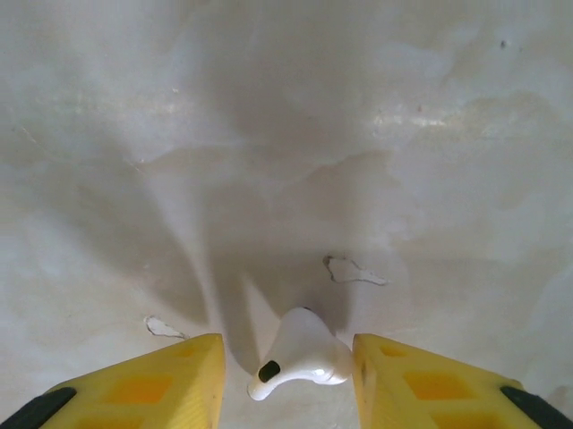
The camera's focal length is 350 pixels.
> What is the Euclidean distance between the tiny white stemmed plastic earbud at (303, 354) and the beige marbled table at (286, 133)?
about 5.1 cm
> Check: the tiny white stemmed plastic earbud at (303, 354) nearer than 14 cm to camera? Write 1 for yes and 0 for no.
1
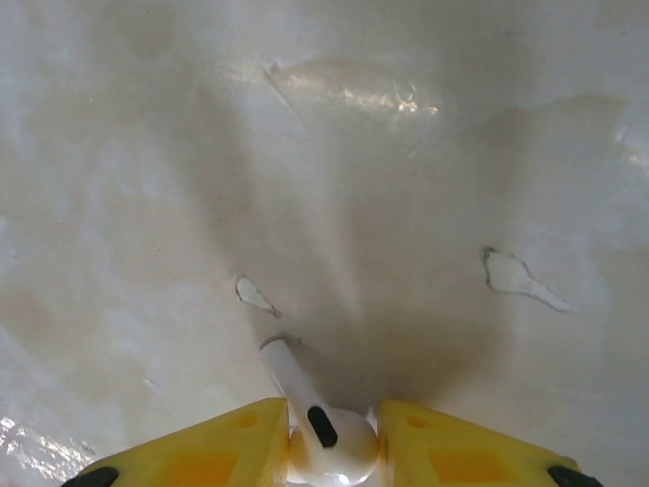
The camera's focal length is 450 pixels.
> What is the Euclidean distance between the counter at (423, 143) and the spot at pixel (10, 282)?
about 11.9 cm
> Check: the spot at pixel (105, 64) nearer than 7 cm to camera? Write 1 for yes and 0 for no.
0
